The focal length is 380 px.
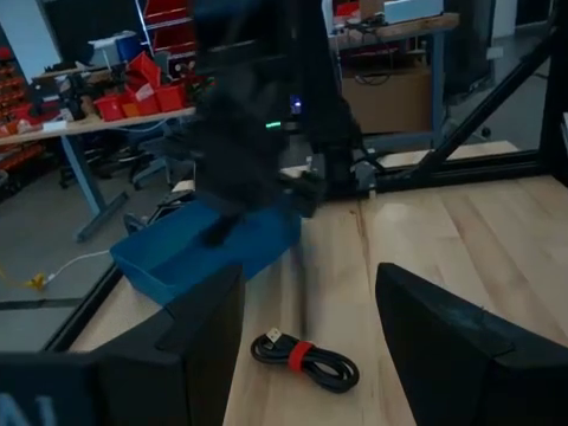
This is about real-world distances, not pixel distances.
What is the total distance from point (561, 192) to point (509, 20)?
182.75 inches

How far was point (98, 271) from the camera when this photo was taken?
2424mm

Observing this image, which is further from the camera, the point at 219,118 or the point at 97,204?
the point at 97,204

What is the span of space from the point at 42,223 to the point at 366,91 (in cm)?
290.3

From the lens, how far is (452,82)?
250.9cm

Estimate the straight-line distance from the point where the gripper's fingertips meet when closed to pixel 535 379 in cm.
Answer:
6.3

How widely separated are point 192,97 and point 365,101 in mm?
1045

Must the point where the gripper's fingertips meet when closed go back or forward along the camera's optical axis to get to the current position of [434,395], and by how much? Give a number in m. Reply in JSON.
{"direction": "back", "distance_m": 0.034}

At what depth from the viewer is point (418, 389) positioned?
3.24 inches

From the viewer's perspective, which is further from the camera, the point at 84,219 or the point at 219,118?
the point at 84,219

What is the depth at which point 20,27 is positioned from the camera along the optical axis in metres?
4.433

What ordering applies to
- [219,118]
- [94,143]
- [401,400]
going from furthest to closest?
[94,143] → [401,400] → [219,118]

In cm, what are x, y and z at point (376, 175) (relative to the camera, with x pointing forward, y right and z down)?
(75.5, 18.2, -7.3)

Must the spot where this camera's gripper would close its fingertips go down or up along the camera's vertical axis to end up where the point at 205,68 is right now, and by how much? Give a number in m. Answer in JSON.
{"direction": "up", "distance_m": 0.138}

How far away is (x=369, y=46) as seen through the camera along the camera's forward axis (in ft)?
7.934

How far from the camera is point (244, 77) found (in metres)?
0.293

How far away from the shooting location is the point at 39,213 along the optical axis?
11.552ft

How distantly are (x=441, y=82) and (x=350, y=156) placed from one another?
182.6 centimetres

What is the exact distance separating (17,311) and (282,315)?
233.1 centimetres

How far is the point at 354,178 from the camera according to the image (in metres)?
0.732

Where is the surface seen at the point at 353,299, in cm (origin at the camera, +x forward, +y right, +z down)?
(48.4, 8.7, 11.0)

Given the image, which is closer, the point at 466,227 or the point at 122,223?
the point at 466,227

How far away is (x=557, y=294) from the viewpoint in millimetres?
434

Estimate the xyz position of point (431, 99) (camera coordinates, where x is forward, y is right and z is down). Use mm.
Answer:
(2247, 864, -662)

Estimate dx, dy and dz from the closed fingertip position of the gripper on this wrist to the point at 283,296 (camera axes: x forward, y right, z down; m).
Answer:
(0.404, -0.011, 0.092)

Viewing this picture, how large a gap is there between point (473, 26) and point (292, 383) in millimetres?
2886

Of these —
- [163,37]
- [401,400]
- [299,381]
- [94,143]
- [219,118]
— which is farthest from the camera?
[163,37]
